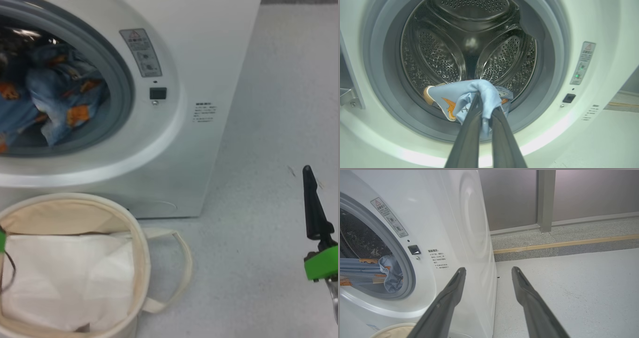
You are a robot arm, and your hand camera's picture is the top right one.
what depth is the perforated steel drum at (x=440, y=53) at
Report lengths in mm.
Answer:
494 millimetres
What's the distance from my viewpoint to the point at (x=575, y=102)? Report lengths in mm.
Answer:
250 millimetres
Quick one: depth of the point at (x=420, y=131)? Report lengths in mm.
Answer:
248 millimetres
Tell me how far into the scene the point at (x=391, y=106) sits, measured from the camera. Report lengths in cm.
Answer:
20.1 centimetres
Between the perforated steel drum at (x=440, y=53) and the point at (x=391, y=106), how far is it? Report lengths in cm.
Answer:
33.7 centimetres
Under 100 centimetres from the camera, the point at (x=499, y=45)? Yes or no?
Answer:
yes
